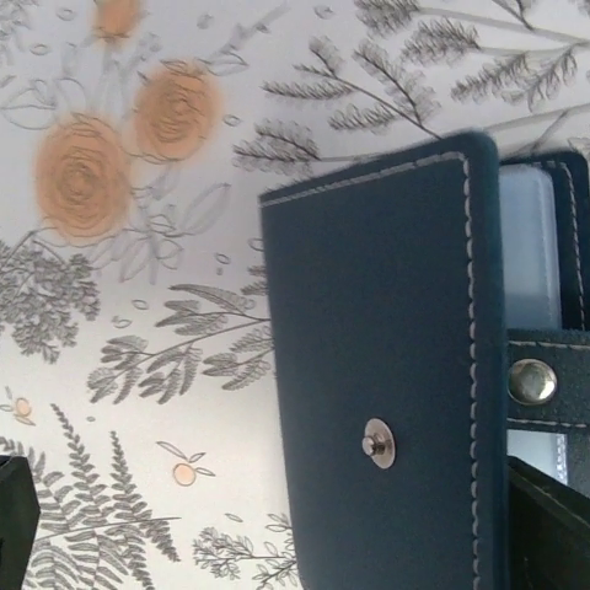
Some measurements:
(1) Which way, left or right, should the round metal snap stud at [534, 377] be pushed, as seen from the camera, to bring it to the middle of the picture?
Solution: left
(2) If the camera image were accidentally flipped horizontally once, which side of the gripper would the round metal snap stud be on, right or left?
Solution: left
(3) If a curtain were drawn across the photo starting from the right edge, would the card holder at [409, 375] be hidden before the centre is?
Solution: yes
